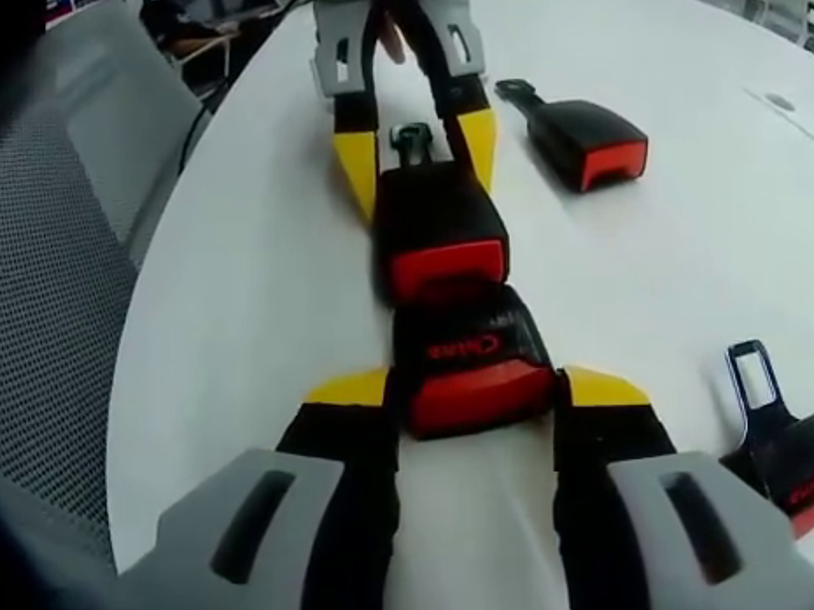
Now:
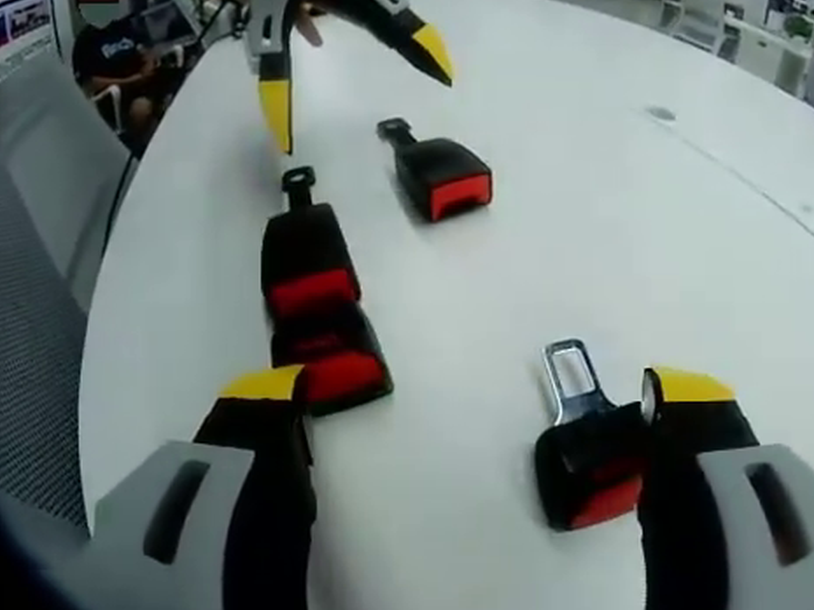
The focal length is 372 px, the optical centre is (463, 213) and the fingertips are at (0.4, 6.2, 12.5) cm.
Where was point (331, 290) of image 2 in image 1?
[478, 263]
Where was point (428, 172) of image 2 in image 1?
[576, 135]
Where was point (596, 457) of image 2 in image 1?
[794, 476]
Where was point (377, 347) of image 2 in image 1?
[544, 344]
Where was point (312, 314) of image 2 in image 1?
[452, 296]
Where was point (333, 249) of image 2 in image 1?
[481, 214]
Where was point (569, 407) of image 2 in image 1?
[755, 420]
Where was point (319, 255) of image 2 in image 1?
[461, 219]
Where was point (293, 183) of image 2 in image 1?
[403, 139]
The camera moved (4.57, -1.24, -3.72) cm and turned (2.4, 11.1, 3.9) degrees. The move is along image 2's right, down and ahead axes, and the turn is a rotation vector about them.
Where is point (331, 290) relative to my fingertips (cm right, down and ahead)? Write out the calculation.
Match in image 1: (478, 263)
Lens distortion: too large to triangulate
Estimated depth: about 17.6 cm
Right of the camera: about -6.6 cm
Down from the camera: about 3.9 cm
Offset = (right, down, depth) - fingertips = (-6.6, 3.9, 17.6) - (0.4, 6.2, 12.5) = (-7.0, -2.3, 5.1) cm
Would closing now pinch that exact spot? no
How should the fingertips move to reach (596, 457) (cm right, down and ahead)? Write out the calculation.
Match in image 1: (794, 476)
Lens distortion: too large to triangulate
Estimated depth: about 10.9 cm
Right of the camera: about 4.9 cm
Down from the camera: about 9.0 cm
Offset = (right, down, depth) - fingertips = (4.9, 9.0, 10.9) - (0.4, 6.2, 12.5) = (4.5, 2.8, -1.6) cm
Would closing now pinch that exact spot? no
